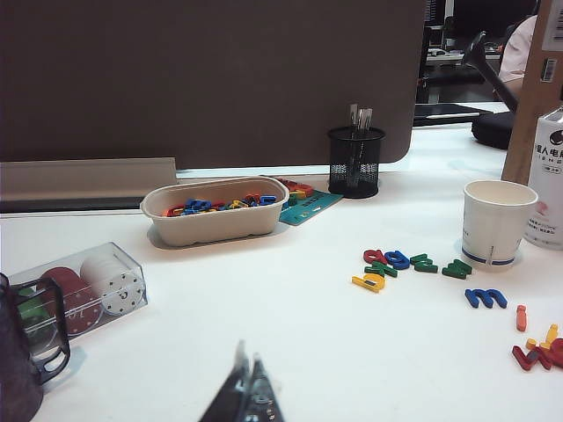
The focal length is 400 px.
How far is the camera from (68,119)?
0.69m

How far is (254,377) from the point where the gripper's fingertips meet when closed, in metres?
0.009

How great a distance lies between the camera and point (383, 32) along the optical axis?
0.65 metres

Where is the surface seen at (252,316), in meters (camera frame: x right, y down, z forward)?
(-0.033, 0.102, 0.383)

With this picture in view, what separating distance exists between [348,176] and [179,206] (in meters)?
0.27

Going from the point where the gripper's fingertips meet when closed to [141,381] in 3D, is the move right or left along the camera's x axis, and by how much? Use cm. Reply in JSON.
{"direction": "left", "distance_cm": 10.4}

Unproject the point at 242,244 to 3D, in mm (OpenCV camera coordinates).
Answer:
(-57, 45, 512)

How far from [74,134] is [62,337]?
0.49 meters

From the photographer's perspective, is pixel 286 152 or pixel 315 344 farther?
pixel 286 152

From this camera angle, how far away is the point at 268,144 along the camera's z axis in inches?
28.43

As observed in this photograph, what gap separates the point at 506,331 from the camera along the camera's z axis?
0.36 metres

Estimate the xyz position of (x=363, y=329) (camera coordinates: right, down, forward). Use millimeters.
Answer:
(70, 108, 363)

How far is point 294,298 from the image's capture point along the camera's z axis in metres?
0.41

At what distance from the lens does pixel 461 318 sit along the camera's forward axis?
37.4cm

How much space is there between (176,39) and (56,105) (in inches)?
9.21

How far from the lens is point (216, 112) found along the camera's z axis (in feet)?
2.27

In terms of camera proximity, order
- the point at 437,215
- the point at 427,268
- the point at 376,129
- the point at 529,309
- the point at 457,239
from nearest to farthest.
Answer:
the point at 529,309
the point at 427,268
the point at 457,239
the point at 437,215
the point at 376,129

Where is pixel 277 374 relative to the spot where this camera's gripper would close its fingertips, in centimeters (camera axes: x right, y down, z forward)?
(0.2, 9.3, 22.1)

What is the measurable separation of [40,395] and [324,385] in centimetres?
21.0

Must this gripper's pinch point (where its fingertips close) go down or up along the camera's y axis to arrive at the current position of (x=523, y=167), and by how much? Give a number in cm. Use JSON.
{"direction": "up", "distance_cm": 9.9}

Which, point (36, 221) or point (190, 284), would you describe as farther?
point (36, 221)

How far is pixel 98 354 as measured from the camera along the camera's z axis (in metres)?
0.34

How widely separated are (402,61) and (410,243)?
1.086ft

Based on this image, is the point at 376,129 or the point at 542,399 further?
the point at 376,129

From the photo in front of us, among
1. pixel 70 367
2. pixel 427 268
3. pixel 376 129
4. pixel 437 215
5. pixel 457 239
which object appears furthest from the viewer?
pixel 376 129

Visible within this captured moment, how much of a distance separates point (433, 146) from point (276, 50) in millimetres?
462

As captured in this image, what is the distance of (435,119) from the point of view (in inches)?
44.52
